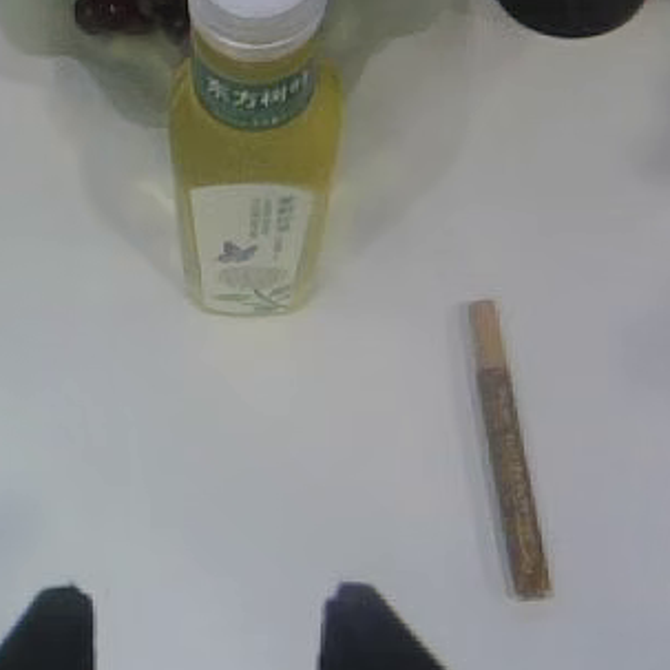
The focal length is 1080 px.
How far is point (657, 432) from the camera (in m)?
0.468
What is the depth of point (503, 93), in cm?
52.5
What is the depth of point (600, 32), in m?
0.530
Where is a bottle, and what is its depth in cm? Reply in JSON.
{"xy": [255, 102], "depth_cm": 34.6}
